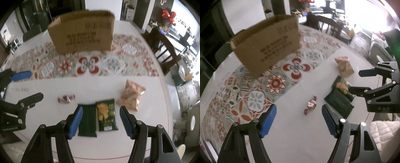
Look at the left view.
the patterned tablecloth @ (125,65) z-depth: 26.6cm
nearer to lens (the point at (159,67) / the point at (151,91)): The point at (151,91)
extra depth of the point at (59,55) over the point at (80,92): 6.7cm
farther from lens, the point at (103,108) or the point at (138,69): The point at (138,69)
sensor-to-point at (120,121) distance: 19.1cm
